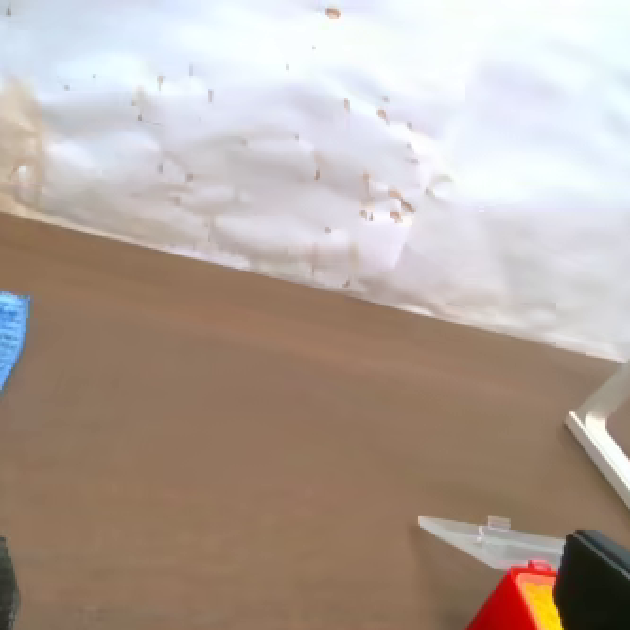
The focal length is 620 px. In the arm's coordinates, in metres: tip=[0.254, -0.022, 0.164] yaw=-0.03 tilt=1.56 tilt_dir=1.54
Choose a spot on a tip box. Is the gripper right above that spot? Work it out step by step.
Tip box: at (523, 625)
Going straight down, the gripper lands: below the picture
Offset right in the picture: about 0.145 m
Offset up in the picture: about 0.113 m
Picture right, in the arm's axes = (cos(yaw), sin(yaw)) = (cos(-0.03), sin(-0.03)) = (1.000, -0.030)
Picture up, in the arm's axes = (-sin(yaw), cos(yaw)) = (0.030, 1.000)
Move = offset right * picture right + offset up * picture up = 0.145 * (1.000, -0.030) + 0.113 * (0.030, 1.000) = (0.148, 0.109) m
Target = tip + move = (0.254, -0.022) + (0.148, 0.109) = (0.402, 0.087) m
Length of the move = sqrt(0.148^2 + 0.109^2) = 0.184 m
Lined up (within 0.02 m)? 0.184 >= 0.02, so no
